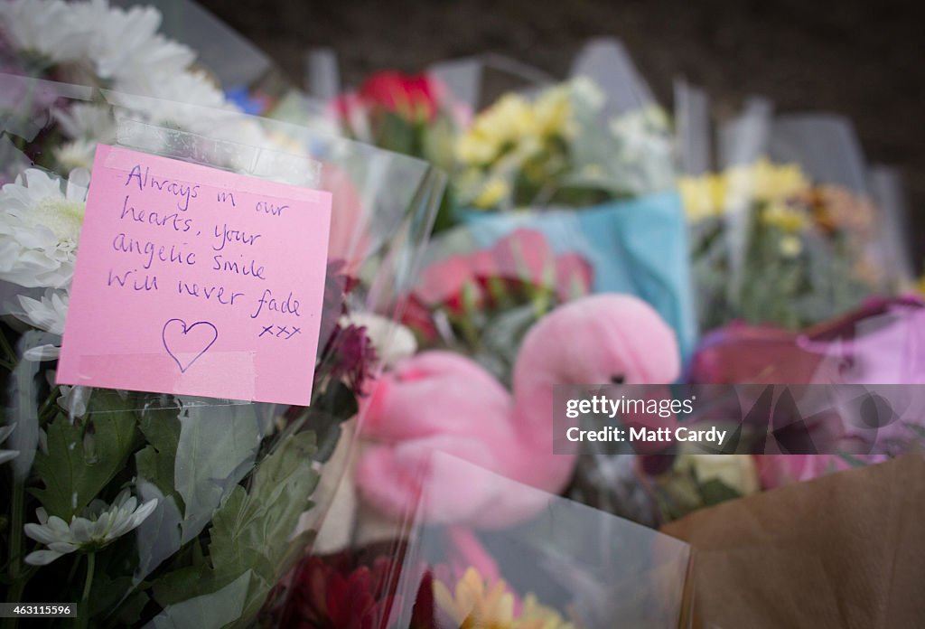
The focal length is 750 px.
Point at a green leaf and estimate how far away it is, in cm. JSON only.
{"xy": [265, 518], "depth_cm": 24.3}
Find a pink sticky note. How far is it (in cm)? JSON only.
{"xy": [196, 282], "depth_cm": 23.8}
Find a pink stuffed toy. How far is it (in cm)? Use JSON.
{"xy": [501, 417], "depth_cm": 33.7}
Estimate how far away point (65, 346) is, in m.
0.223
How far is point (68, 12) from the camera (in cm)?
27.3
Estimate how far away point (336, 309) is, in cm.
26.0
